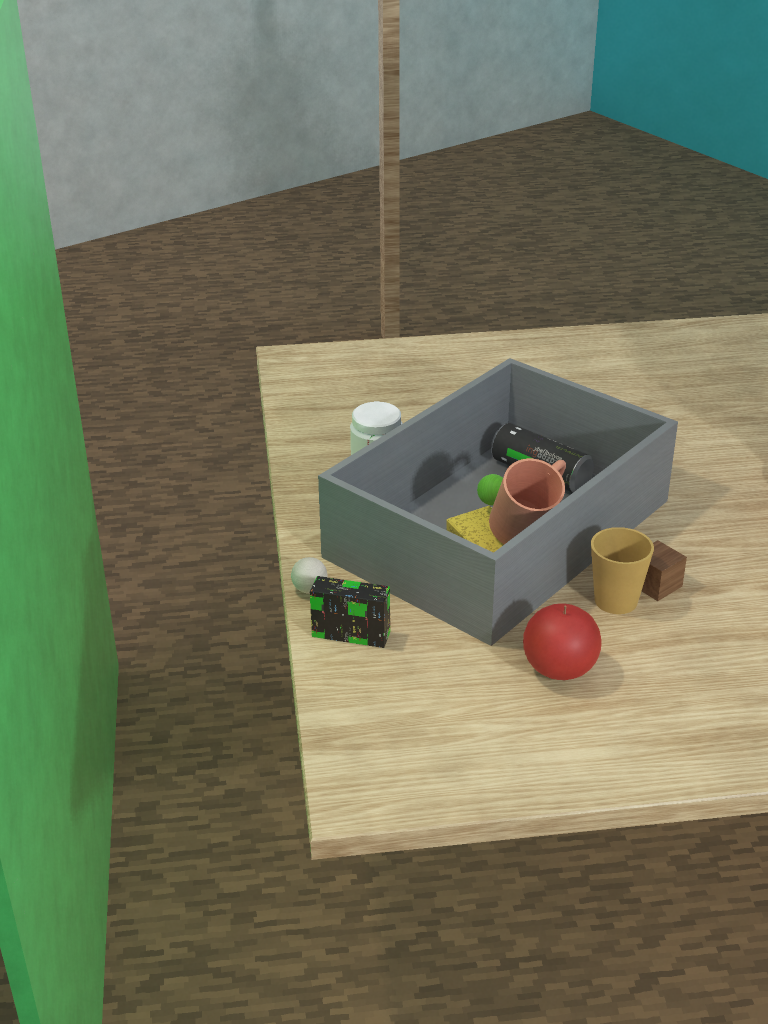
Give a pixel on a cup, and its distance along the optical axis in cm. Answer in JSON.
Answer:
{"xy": [619, 568], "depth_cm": 153.5}

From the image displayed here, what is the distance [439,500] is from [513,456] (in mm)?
119

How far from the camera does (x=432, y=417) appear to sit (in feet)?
5.694

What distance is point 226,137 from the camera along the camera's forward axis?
4.154 m

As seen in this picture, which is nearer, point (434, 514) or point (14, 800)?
point (14, 800)

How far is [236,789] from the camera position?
222.1cm

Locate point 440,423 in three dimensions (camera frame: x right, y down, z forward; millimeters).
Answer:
(73, -114, 1755)

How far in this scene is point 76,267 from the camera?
3.890 m

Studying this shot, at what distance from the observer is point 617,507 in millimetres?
1662

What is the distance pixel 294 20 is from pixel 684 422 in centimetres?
264.4

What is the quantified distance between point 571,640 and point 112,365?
2.209 metres

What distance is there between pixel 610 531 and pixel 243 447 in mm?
1618

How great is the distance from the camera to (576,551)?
1.619 m

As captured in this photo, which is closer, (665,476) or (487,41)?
(665,476)

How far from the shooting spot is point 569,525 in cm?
157.8

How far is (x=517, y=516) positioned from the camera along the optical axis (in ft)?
5.193

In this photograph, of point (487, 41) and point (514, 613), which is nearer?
point (514, 613)

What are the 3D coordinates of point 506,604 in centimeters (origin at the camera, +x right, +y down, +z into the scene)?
(13.7, 10.3, 152.9)

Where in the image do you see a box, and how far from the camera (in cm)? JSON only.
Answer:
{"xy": [350, 611], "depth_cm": 151.8}
